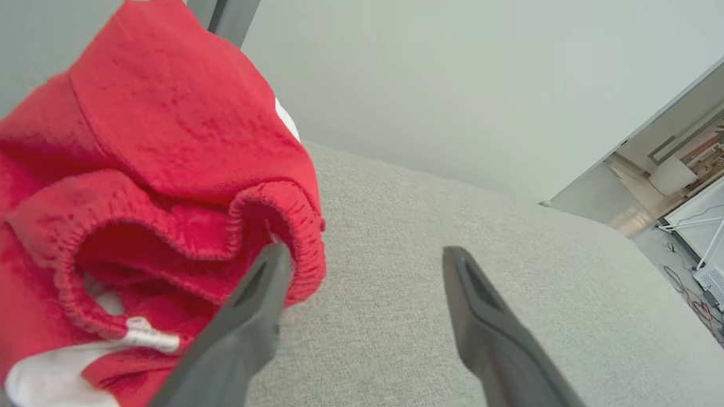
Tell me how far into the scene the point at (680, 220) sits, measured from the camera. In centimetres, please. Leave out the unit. 304.8
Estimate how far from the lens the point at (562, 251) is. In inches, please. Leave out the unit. 20.7
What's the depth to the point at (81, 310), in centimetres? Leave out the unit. 12.3
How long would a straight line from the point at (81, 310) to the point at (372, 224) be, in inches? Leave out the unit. 8.8
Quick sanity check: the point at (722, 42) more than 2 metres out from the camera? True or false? False
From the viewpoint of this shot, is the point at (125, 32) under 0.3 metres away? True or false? True
